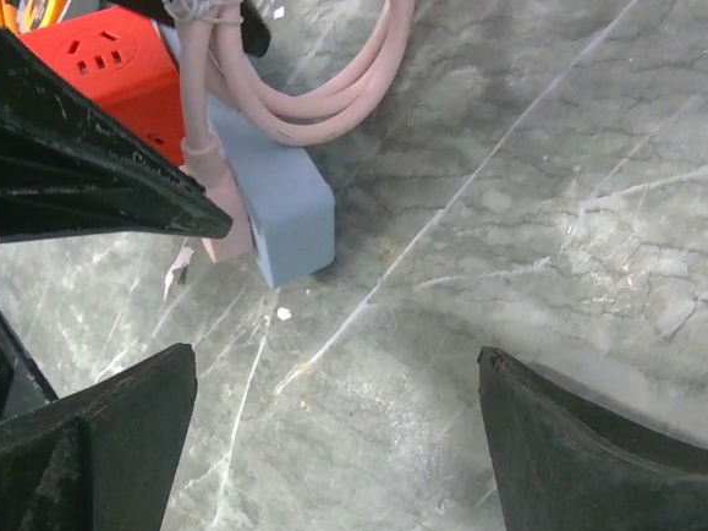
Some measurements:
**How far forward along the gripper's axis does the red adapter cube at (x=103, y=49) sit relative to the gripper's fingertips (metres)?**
0.115

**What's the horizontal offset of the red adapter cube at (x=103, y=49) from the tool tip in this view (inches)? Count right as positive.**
-3.5

